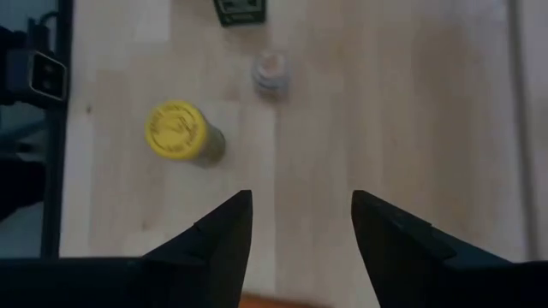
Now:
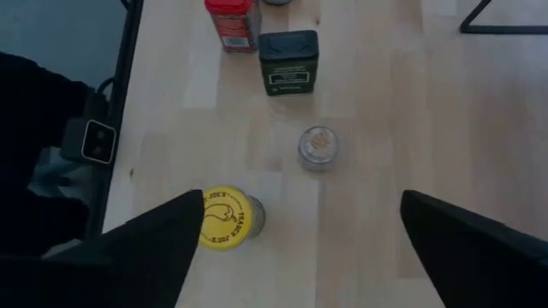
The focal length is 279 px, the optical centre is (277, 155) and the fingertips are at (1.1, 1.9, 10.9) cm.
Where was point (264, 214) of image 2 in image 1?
[224, 143]
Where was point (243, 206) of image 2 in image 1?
[196, 118]
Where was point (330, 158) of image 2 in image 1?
[282, 83]
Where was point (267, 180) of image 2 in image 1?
[225, 109]
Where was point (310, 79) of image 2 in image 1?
[261, 7]
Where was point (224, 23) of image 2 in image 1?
out of view
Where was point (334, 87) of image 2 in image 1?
[285, 15]
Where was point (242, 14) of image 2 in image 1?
out of view
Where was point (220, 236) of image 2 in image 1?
[175, 145]
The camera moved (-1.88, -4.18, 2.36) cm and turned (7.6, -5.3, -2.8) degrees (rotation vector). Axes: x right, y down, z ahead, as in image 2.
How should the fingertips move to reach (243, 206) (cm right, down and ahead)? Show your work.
Same point in image 1: (196, 118)
Lens distortion: small
Corrected for the turn = (196, 118) rotated by (-7.6, 5.3, 2.8) degrees = (225, 152)
Disparity in y = 152 - 206 = -54 px
Pixels from centre = 152 - 155 = -3 px
Depth = (focal length * move down - pixels from centre * move ahead) / disparity = (279 * (-4.18) - (-3) * 2.36) / (-54) = (-1166.22 - (-7.08)) / (-54) = -1159.14 / (-54) = 21.5 cm
Right of the camera = (x - centre x) * depth / focal length = (243 - 277) * 21.5 / 279 = -2.6 cm
Down from the camera = (y - centre y) * depth / focal length = (206 - 155) * 21.5 / 279 = 3.9 cm
From the fingertips = (right, down, depth) - fingertips = (-2.6, 3.9, 21.5) - (1.1, 1.9, 10.9) = (-3.7, 2.0, 10.6) cm
Between the fingers? no
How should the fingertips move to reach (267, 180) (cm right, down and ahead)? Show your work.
Same point in image 1: (225, 109)
Lens distortion: small
Corrected for the turn = (225, 109) rotated by (-7.6, 5.3, 2.8) degrees = (253, 145)
Disparity in y = 145 - 180 = -35 px
Pixels from centre = 145 - 155 = -10 px
Depth = (focal length * move down - pixels from centre * move ahead) / disparity = (279 * (-4.18) - (-10) * 2.36) / (-35) = (-1166.22 - (-23.6)) / (-35) = -1142.62 / (-35) = 32.6 cm
Right of the camera = (x - centre x) * depth / focal length = (267 - 277) * 32.6 / 279 = -1.2 cm
Down from the camera = (y - centre y) * depth / focal length = (180 - 155) * 32.6 / 279 = 2.9 cm
From the fingertips = (right, down, depth) - fingertips = (-1.2, 2.9, 32.6) - (1.1, 1.9, 10.9) = (-2.3, 1.0, 21.7) cm
Between the fingers? no
